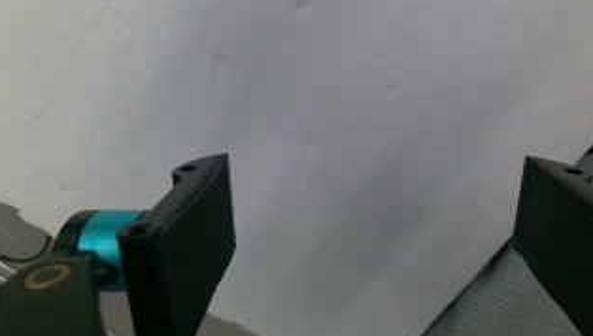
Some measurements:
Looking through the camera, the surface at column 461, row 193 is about 14.7 centimeters away.
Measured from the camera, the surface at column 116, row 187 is 16.9 centimeters away.
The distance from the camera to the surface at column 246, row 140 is 15.5 centimeters.
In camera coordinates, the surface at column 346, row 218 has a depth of 15.7 centimeters.
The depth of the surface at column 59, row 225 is 17.7 centimeters.
